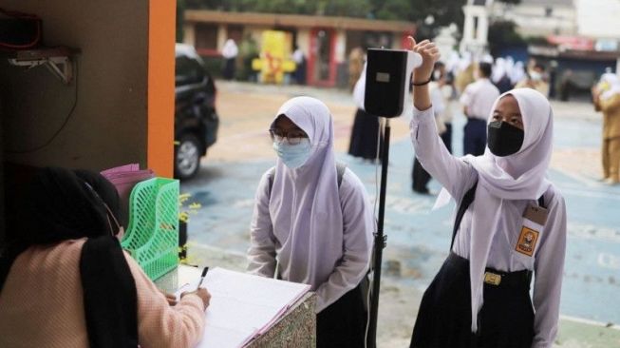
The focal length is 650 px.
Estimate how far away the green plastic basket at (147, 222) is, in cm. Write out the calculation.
Edge pixels: (155, 177), (154, 280)
Real span ≈ 35.8 cm
Apparent span = √((155 - 154)² + (280 - 177)²) = 103 px
Depth = focal length · real span / apparent span = 650 · 35.8 / 103 = 225.9 cm
